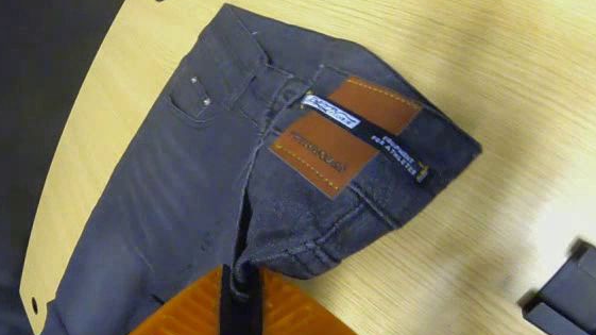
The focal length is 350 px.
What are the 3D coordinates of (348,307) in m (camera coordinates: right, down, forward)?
(0.038, 0.107, 0.211)

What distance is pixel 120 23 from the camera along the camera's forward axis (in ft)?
1.648

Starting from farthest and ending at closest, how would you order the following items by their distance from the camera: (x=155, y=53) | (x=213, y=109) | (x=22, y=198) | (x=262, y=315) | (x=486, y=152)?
(x=22, y=198) > (x=155, y=53) > (x=213, y=109) > (x=486, y=152) > (x=262, y=315)

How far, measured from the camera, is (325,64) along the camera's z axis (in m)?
0.245

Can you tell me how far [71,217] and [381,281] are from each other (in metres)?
0.542

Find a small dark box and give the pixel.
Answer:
(582,295)

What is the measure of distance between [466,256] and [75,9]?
677 millimetres

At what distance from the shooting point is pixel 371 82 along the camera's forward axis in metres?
0.217

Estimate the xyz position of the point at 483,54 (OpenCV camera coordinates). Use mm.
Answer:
(125, -76, 187)

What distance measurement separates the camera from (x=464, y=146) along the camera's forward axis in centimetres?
18.4

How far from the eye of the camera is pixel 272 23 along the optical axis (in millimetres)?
286

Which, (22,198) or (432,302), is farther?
(22,198)

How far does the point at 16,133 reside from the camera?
1.708 ft

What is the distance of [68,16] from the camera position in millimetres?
449

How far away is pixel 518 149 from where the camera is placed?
0.562 feet

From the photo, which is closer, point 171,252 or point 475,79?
point 475,79

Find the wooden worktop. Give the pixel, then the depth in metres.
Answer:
(508, 55), 0.178 metres

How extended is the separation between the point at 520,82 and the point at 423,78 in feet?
0.220

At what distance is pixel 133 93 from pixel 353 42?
1.082 ft
